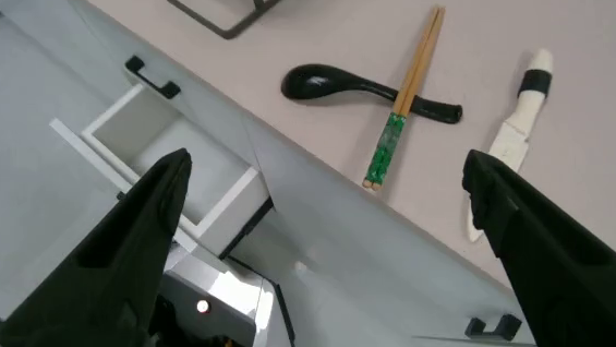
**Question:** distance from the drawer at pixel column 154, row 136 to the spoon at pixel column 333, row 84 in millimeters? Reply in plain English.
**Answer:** In the real scene, the drawer at pixel column 154, row 136 and the spoon at pixel column 333, row 84 are separated by 610 mm, point to point.

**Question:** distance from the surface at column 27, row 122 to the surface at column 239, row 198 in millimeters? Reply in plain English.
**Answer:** In the real scene, the surface at column 27, row 122 and the surface at column 239, row 198 are separated by 1129 mm, point to point.

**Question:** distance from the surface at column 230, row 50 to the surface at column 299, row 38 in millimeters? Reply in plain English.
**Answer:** In the real scene, the surface at column 230, row 50 and the surface at column 299, row 38 are separated by 72 mm, point to point.

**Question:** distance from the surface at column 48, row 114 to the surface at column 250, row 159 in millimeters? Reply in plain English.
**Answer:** In the real scene, the surface at column 48, row 114 and the surface at column 250, row 159 are separated by 1101 mm, point to point.

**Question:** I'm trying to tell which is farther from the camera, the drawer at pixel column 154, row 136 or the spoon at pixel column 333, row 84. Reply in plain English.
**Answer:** As for the drawer at pixel column 154, row 136 and the spoon at pixel column 333, row 84, the farther away is the drawer.

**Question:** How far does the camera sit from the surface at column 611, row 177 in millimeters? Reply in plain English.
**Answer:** The depth at the surface at column 611, row 177 is 298 mm.

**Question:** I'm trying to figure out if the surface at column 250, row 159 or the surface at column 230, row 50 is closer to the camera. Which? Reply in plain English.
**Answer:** Of the two, the surface at column 250, row 159 and the surface at column 230, row 50, the one nearest the camera is the surface at column 230, row 50.

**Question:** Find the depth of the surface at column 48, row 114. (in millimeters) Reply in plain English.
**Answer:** The surface at column 48, row 114 lies at roughly 1270 mm from the camera.

